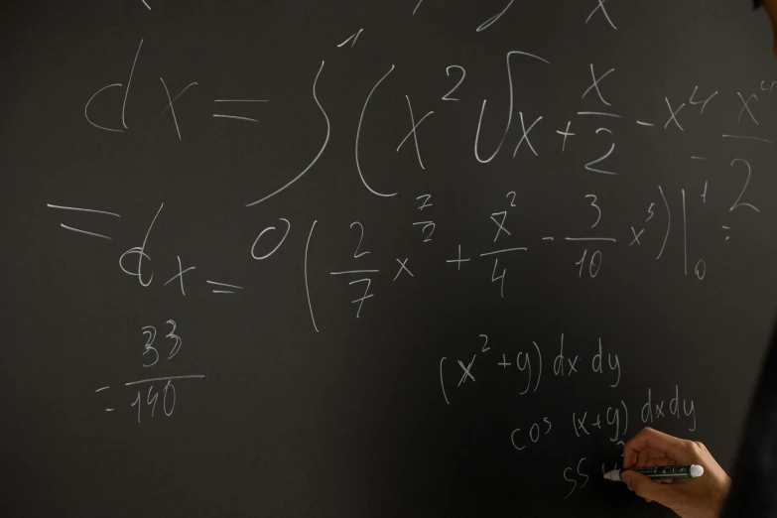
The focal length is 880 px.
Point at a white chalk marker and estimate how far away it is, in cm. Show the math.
Position in the image: (660, 471)
Opposite edges: (604, 474), (704, 469)
Apparent size = √((704 − 604)² + (474 − 469)²) = 100 px
Physical size ≈ 12.5 cm
Distance from the camera = focal length × physical size ÷ apparent size = 880 × 12.5 ÷ 100 = 110.0 cm
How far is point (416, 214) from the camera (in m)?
1.049
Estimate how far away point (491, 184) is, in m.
1.084
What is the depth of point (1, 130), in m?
0.886
